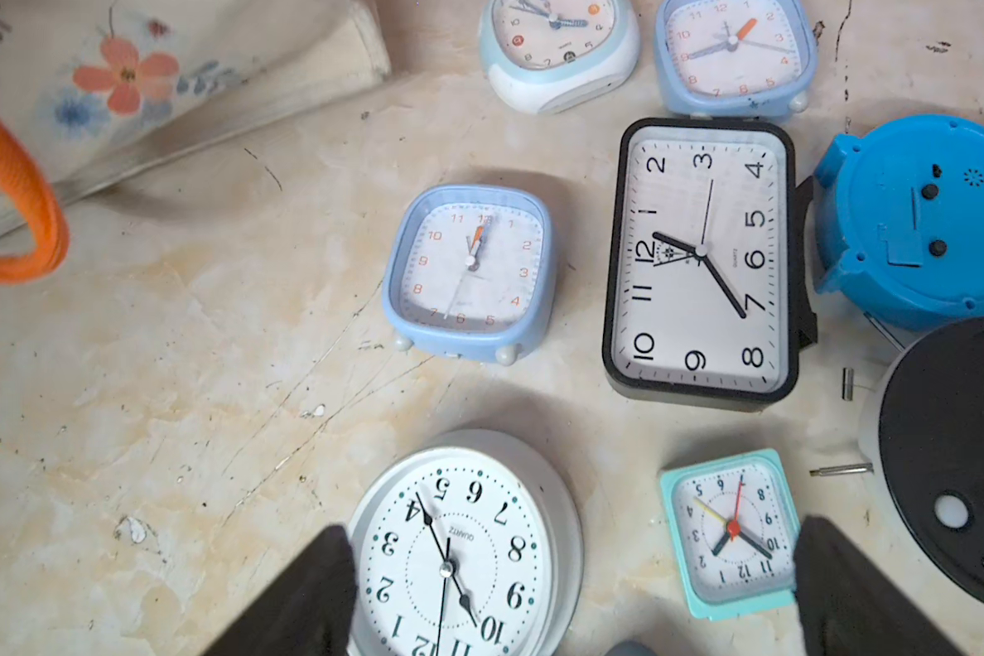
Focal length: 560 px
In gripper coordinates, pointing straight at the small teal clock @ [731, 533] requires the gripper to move down.
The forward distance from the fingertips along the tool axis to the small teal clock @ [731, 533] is 11.8 centimeters.
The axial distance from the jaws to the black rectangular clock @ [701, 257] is 20.5 centimeters.
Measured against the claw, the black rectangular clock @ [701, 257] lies right.
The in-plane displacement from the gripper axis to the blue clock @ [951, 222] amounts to 20.0 centimeters right and 3.2 centimeters down.
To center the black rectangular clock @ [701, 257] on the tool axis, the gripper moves 7.2 centimeters right and 5.1 centimeters down.
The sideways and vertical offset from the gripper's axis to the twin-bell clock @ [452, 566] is 5.4 centimeters left and 15.4 centimeters down.
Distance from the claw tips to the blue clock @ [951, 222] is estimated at 28.9 centimeters.
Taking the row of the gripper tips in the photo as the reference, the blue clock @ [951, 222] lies above it.
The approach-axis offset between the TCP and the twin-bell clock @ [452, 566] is 10.8 centimeters.
